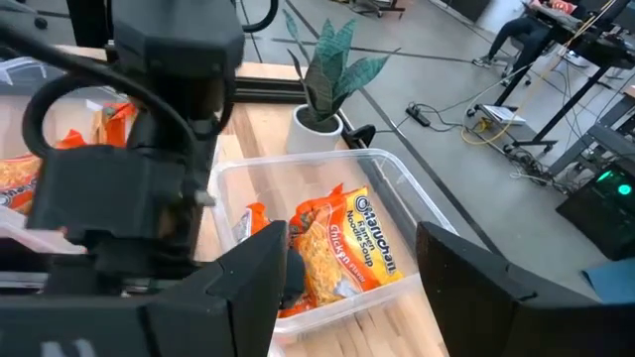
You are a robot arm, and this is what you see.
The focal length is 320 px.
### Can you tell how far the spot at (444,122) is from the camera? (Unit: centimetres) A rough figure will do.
317cm.

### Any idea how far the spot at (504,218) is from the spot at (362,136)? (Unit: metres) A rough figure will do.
Roughly 2.09m.

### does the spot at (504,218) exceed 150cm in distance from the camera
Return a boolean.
True

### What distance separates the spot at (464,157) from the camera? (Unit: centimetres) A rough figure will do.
The camera is 281cm from the spot at (464,157).

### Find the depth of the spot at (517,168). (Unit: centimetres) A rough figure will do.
Approximately 294cm.

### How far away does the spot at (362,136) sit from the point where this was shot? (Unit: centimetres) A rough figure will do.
About 70cm.

